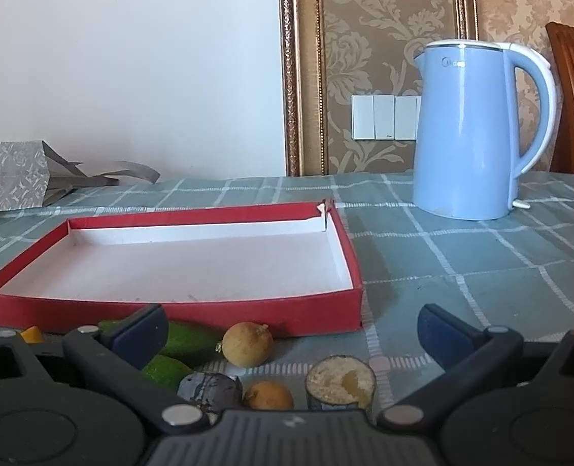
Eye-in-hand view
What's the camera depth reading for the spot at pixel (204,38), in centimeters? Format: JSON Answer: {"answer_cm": 74.5}
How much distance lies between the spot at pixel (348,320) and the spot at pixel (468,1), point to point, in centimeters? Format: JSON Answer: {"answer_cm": 73.5}
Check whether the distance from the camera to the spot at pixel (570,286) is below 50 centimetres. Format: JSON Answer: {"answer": true}
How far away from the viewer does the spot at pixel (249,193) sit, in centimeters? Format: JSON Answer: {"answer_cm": 59.4}
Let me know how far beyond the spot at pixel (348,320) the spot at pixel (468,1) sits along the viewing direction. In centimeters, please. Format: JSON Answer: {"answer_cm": 36.7}
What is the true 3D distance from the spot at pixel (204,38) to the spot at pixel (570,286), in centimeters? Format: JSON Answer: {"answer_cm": 80.6}
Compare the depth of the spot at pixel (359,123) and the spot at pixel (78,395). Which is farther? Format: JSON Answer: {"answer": "spot at pixel (359,123)"}
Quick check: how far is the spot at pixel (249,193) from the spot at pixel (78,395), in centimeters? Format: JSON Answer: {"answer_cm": 54.5}
